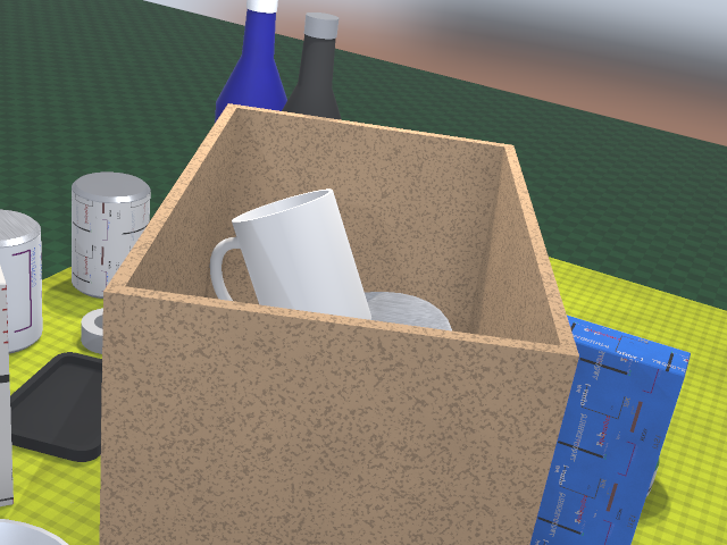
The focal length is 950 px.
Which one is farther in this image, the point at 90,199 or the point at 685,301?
the point at 685,301

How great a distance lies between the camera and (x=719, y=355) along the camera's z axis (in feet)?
3.35

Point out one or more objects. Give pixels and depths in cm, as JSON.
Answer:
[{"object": "tray", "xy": [60, 409], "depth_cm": 78.0}, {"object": "can", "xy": [105, 226], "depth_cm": 92.1}]

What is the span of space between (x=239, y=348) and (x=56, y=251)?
2.41 metres

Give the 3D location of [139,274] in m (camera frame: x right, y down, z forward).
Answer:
(-0.129, 0.001, 0.554)

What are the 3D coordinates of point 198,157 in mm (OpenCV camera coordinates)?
(-124, -87, 722)

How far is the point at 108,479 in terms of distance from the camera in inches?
22.38

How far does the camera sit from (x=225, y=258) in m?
0.91

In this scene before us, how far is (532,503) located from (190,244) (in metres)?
0.32

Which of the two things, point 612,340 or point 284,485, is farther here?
point 612,340

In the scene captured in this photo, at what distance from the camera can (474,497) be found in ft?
1.84

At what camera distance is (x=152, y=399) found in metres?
0.54

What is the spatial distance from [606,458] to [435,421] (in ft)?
0.55

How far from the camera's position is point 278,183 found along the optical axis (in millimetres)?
879

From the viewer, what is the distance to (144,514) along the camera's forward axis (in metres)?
0.58

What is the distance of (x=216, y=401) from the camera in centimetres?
54.1

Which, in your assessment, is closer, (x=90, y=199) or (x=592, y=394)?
(x=592, y=394)

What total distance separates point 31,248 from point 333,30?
1.066 ft
